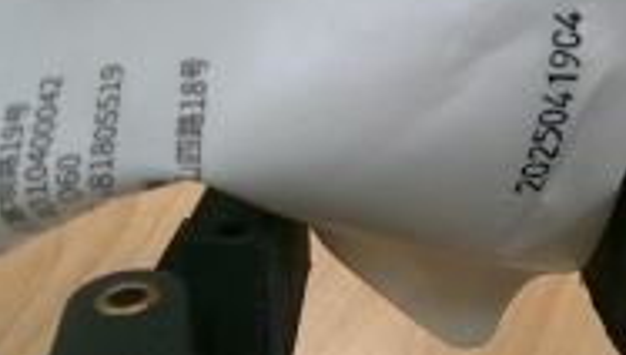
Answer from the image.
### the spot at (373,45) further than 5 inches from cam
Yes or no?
No

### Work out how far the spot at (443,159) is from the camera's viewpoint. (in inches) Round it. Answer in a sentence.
The depth is 3 inches.

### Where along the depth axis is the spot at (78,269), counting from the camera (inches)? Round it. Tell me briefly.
10 inches from the camera.

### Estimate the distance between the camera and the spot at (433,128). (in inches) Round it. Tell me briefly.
About 3 inches.

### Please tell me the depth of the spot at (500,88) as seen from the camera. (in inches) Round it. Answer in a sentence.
Its depth is about 3 inches.

